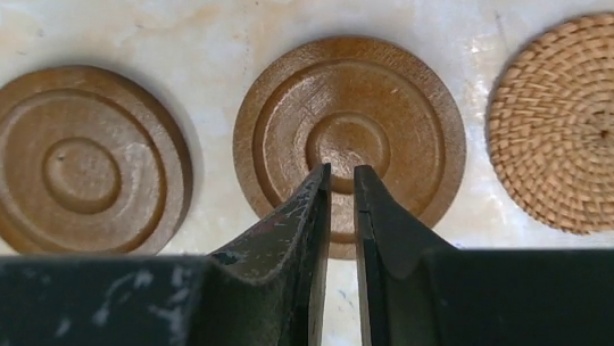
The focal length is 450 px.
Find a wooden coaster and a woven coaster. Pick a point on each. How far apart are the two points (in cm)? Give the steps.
Wooden coaster: at (347, 103), depth ≈ 20.5 cm
Woven coaster: at (602, 120), depth ≈ 20.8 cm
Difference across the image ≈ 12.0 cm
Depth difference = 20.8 - 20.5 = 0.3 cm
Total distance = sqrt(difference across the image^2 + depth difference^2) = sqrt(12.0^2 + 0.3^2) = 12.0 cm
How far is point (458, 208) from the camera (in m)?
0.22
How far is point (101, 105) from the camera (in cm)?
20.9
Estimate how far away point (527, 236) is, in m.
0.23
